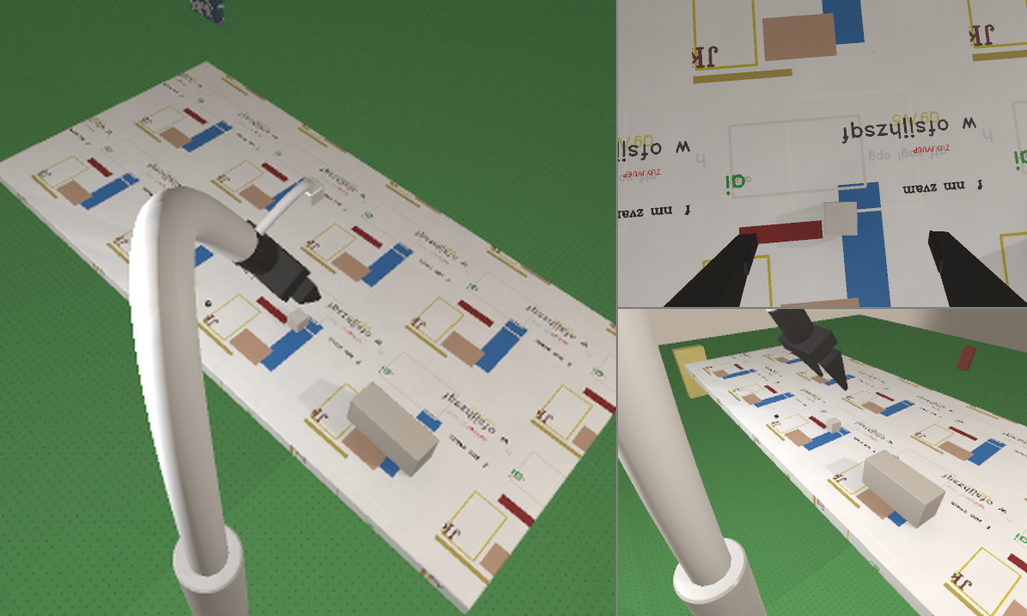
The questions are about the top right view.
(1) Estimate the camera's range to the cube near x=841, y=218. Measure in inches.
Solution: Somewhere near 9.7 inches.
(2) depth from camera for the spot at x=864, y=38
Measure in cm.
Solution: Around 29.6 centimetres.
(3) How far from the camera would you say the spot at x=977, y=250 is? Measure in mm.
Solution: The camera is 263 millimetres from the spot at x=977, y=250.
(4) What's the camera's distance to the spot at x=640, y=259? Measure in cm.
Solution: It's 27.4 centimetres away.
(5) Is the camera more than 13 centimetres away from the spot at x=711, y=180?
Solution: Yes
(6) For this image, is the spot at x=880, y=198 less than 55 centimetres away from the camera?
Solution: Yes
